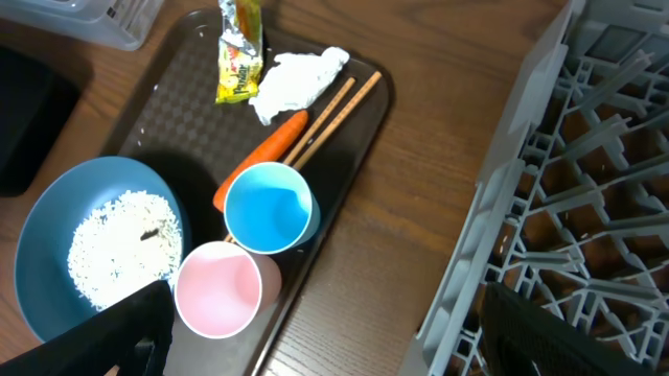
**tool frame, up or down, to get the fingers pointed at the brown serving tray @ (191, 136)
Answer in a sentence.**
In the end effector's frame, the vertical direction toward the brown serving tray @ (191, 136) is down.

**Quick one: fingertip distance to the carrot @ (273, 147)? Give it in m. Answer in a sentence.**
The straight-line distance between the gripper tips and the carrot @ (273, 147) is 0.280 m.

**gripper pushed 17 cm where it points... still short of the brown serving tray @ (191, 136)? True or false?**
true

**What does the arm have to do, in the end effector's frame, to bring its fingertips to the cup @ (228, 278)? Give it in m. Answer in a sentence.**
In the tool frame, the offset from the fingertips to the cup @ (228, 278) is 0.090 m left, 0.124 m down and 0.162 m forward.

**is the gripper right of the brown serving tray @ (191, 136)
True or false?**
true

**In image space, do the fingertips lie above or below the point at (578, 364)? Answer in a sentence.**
The fingertips appear above the point at (578, 364) in the image.

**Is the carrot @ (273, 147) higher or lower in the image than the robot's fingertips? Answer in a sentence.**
In the image, the carrot @ (273, 147) appears higher than the robot's fingertips.

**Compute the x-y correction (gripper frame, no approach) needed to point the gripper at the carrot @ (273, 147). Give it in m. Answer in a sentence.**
The alignment correction needed for the carrot @ (273, 147) in the gripper's frame is 0.063 m left and 0.040 m down.

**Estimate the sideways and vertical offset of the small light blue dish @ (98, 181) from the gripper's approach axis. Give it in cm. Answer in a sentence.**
The alignment correction needed for the small light blue dish @ (98, 181) in the gripper's frame is 27.0 cm left and 8.4 cm down.

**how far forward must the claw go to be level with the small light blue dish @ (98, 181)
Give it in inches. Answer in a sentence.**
Along the tool axis, the small light blue dish @ (98, 181) sits beyond the tool tip by 11.1 in.

